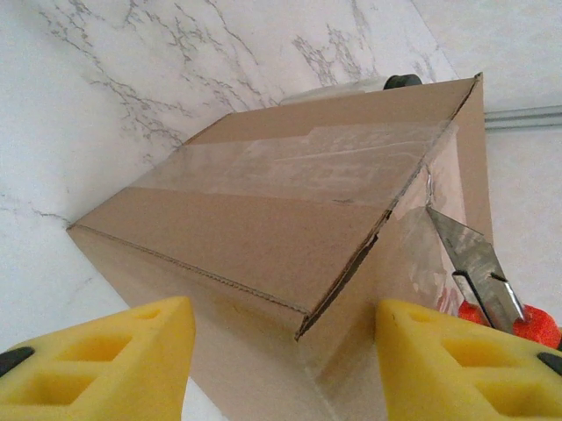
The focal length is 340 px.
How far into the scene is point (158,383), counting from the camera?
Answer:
Around 2.8 inches.
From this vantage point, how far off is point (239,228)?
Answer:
Around 4.3 inches.
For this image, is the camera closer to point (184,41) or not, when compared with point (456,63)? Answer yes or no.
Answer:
Yes.
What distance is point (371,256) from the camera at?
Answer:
Around 3.3 inches.
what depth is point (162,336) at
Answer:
Around 2.9 inches.
